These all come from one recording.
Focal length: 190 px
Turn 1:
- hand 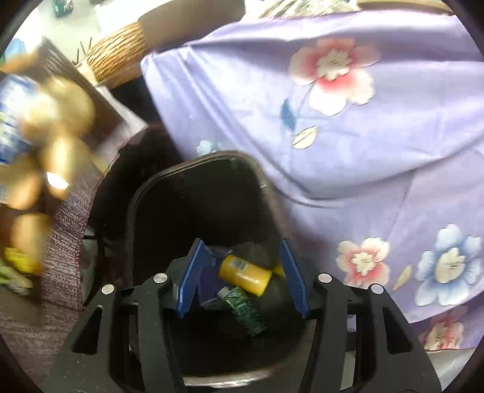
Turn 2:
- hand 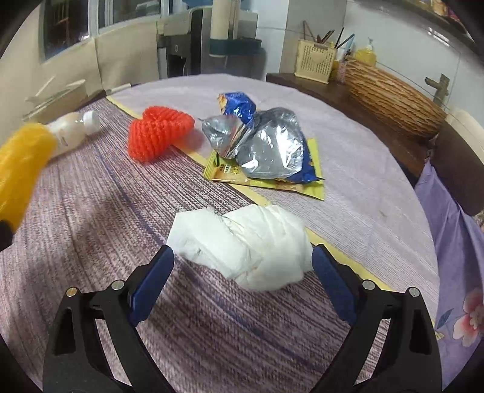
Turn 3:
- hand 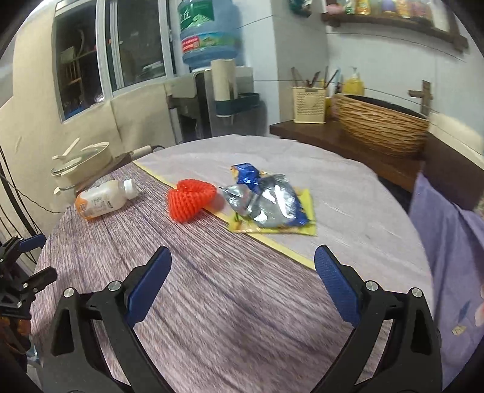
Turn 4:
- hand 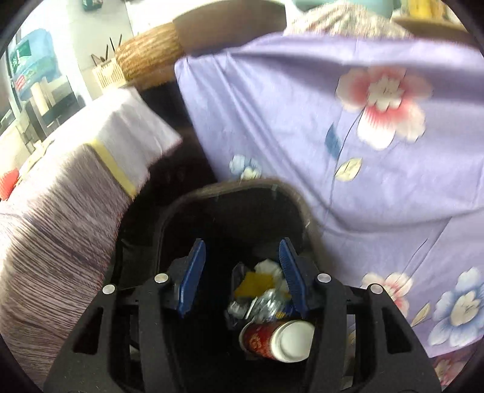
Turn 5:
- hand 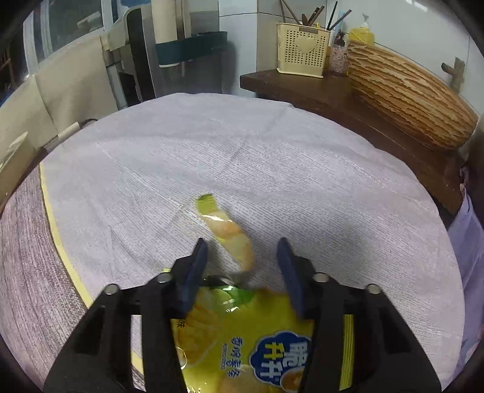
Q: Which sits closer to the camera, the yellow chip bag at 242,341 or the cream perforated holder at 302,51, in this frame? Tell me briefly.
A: The nearer one is the yellow chip bag.
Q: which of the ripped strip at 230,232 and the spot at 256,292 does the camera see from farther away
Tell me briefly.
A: I think the ripped strip at 230,232.
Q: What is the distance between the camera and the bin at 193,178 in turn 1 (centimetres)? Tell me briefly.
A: I'd estimate 30.3 centimeters.
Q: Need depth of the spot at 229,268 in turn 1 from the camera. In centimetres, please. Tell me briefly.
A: Roughly 40.2 centimeters.
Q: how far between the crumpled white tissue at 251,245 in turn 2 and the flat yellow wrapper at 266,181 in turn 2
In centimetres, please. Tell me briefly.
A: ~7.9 centimeters
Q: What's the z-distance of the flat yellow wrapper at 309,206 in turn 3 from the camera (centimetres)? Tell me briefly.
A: The depth is 27.7 centimeters.
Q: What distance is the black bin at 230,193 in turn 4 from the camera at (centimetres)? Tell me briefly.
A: Estimated at 27.6 centimeters.
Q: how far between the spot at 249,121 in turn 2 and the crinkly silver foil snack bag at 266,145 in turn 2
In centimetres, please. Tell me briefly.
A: I get 3.0 centimeters.
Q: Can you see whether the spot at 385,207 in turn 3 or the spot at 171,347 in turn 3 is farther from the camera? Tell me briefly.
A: The spot at 385,207 in turn 3 is deeper.
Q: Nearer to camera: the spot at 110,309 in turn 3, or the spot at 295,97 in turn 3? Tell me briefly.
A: Closer: the spot at 110,309 in turn 3
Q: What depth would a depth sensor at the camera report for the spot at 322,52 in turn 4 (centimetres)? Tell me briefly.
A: That's 18.5 centimeters.
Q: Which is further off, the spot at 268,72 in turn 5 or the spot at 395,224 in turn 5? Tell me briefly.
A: The farther one is the spot at 268,72 in turn 5.
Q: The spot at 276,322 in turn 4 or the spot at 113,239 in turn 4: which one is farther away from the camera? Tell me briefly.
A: The spot at 276,322 in turn 4, it's more distant.
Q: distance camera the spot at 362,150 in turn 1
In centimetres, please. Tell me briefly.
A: The depth is 21.5 centimeters.
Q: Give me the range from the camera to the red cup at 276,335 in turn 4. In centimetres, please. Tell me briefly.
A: 19.2 centimeters, roughly.
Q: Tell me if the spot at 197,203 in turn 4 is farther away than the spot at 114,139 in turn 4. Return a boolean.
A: true
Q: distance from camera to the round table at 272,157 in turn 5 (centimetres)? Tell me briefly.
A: Looks like 17.8 centimeters.
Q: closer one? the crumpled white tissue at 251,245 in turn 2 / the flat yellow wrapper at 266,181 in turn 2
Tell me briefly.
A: It looks like the crumpled white tissue is nearer.
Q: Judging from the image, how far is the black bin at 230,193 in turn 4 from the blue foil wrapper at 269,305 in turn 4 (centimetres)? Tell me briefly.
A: roughly 21.5 centimeters
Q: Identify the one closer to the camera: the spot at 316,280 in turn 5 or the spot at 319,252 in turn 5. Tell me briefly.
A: It's the spot at 316,280 in turn 5.
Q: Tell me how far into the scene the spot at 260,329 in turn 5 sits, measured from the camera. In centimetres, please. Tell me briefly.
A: Approximately 8.3 centimeters.
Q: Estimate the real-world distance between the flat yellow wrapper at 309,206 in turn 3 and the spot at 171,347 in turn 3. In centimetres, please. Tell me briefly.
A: Roughly 26.7 centimeters in a straight line.
